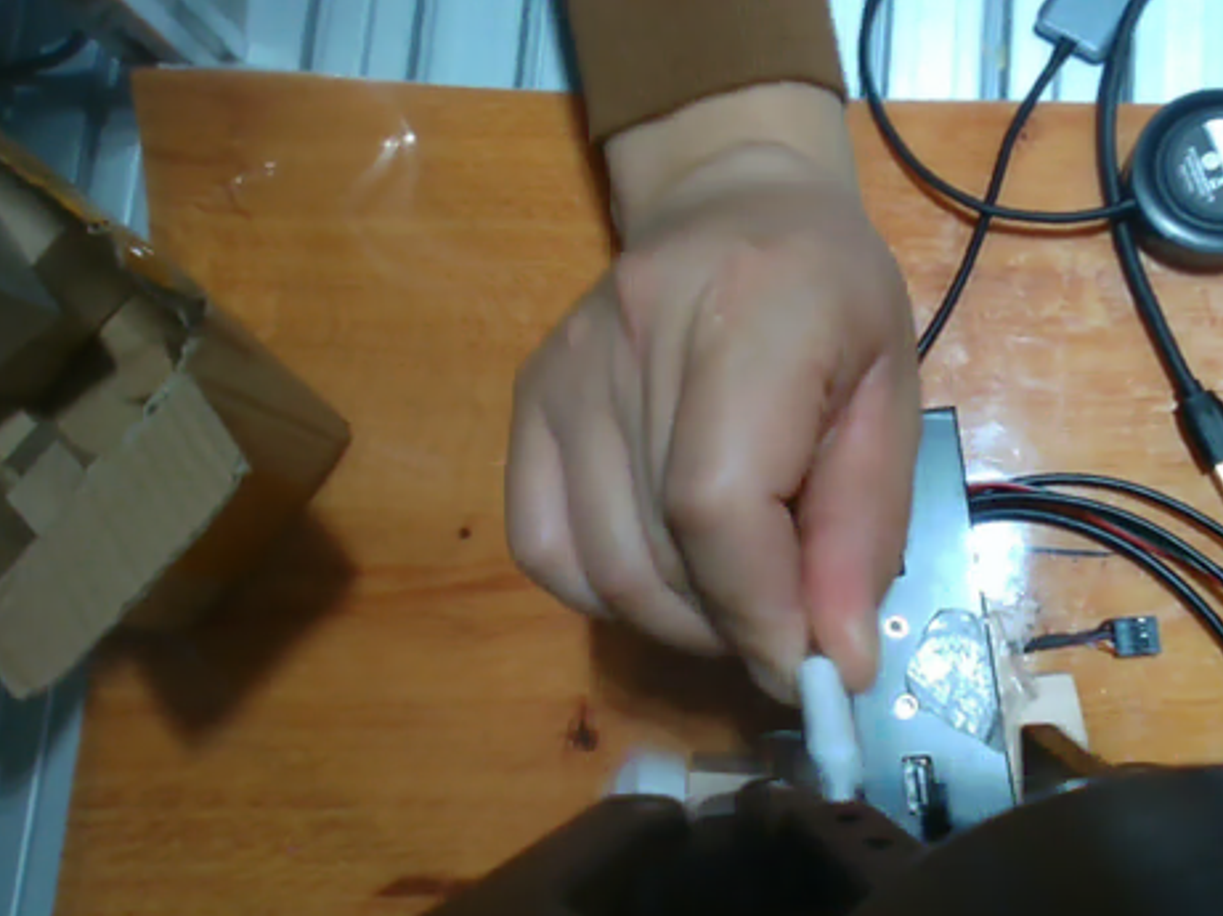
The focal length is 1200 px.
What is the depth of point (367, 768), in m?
0.44
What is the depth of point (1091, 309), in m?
0.43
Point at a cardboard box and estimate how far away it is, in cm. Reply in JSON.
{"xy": [179, 463], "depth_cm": 32.8}
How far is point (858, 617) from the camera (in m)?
0.23
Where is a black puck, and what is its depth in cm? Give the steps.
Location: (1221, 160)
Endpoints: (1220, 91), (1220, 266)
Span in pixels = 266 - 91 = 175 px
Actual span ~ 6.2 cm
Distance from the camera = focal length * actual span / span in pixels = 1200 * 6.2 / 175 = 42.5 cm
